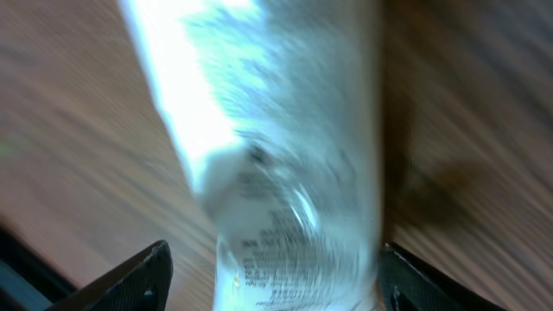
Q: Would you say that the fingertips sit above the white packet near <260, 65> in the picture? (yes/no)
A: No.
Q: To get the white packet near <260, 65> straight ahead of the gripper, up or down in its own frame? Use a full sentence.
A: To aim directly at the white packet near <260, 65>, the end effector must shift, in its own frame, up.
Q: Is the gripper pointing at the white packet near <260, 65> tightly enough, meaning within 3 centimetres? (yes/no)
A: no
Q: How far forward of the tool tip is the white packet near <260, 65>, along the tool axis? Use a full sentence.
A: The white packet near <260, 65> lies ahead of the gripper tips, along the gripper axis, by 2.1 centimetres.
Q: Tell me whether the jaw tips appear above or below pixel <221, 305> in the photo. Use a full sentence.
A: In the photo, the jaw tips are above pixel <221, 305>.
